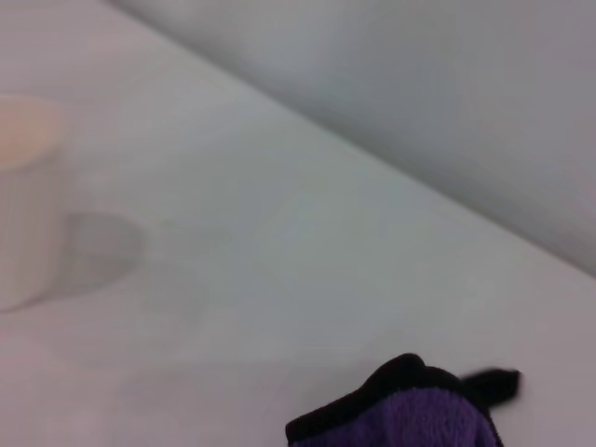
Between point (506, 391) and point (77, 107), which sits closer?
point (506, 391)

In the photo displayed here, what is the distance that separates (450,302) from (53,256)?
0.839ft

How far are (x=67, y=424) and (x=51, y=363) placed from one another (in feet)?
0.124

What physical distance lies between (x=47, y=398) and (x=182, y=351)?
2.79 inches

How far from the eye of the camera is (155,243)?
380mm

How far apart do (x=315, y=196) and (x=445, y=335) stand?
0.150m

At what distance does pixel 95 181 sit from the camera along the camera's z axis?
418 mm

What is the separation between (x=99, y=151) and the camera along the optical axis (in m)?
0.445

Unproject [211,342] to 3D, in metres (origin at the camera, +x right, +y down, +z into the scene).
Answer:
(-0.054, 0.069, 0.330)

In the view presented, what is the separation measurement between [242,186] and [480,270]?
18.9cm

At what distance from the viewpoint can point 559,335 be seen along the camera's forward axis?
0.378m

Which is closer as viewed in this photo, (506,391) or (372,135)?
(506,391)

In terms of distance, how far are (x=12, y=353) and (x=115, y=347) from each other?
52mm

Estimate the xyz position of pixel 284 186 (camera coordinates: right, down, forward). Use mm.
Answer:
(-16, -30, 448)

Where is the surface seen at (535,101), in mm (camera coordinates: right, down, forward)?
(161, -86, 398)

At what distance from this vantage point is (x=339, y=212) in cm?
43.5

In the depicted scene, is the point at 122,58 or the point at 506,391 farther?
the point at 122,58

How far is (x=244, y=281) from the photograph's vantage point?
1.207 feet

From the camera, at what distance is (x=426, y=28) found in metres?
0.417

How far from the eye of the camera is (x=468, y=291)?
0.395m

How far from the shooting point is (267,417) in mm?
301
